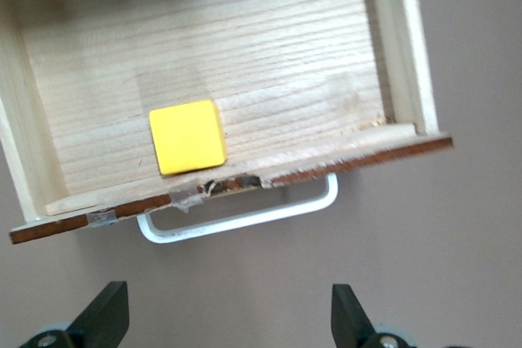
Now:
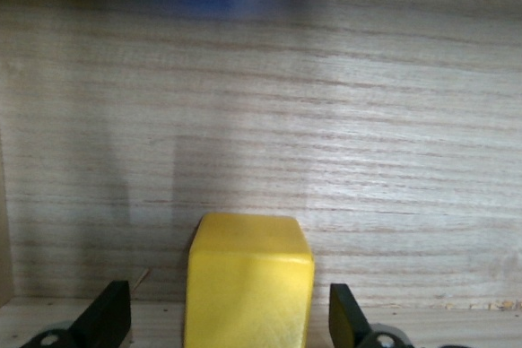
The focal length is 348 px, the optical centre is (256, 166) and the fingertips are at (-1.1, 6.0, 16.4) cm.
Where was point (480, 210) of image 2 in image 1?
[324, 71]
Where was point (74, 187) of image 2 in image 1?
[88, 119]
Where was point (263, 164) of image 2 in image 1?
[188, 78]
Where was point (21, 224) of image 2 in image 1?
[63, 150]
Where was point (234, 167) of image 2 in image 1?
[173, 84]
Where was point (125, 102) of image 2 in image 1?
[104, 64]
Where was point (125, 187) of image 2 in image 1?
[115, 112]
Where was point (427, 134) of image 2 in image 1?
[276, 34]
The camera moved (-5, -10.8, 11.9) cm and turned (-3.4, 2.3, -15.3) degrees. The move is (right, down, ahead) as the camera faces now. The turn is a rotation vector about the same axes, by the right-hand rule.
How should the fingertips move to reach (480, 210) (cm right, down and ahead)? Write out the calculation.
Same point in image 1: (324, 71)
Lens distortion: small
Corrected for the turn = (324, 71) rotated by (3.4, -2.3, 15.3) degrees = (336, 69)
Parallax in x = 336 - 480 = -144 px
Pixels from centre = 336 - 256 = 80 px
Depth = (focal length * move right - pixels from centre * move ahead) / parallax = (348 * (-5) - 80 * 11.9) / (-144) = (-1740 - 952) / (-144) = -2692 / (-144) = 18.7 cm
Right of the camera: about 12.2 cm
Down from the camera: about 2.4 cm
From the fingertips = (right, down, depth) - fingertips = (12.2, 2.4, 18.7) - (-1.1, 6.0, 16.4) = (13.3, -3.6, 2.3) cm
Between the fingers? no
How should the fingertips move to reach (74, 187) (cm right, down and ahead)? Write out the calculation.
Same point in image 1: (88, 119)
Lens distortion: small
Corrected for the turn = (88, 119) rotated by (3.4, -2.3, 15.3) degrees = (90, 51)
Parallax in y = 51 - 187 = -136 px
Pixels from centre = 51 - 166 = -115 px
Depth = (focal length * move down - pixels from centre * move ahead) / parallax = (348 * (-10.8) - (-115) * 11.9) / (-136) = (-3758.4 - (-1368.5)) / (-136) = -2389.9 / (-136) = 17.6 cm
Right of the camera = (x - centre x) * depth / focal length = (74 - 256) * 17.6 / 348 = -9.2 cm
Down from the camera = (y - centre y) * depth / focal length = (187 - 166) * 17.6 / 348 = 1.1 cm
From the fingertips = (right, down, depth) - fingertips = (-9.2, 1.1, 17.6) - (-1.1, 6.0, 16.4) = (-8.1, -4.9, 1.2) cm
Between the fingers? no
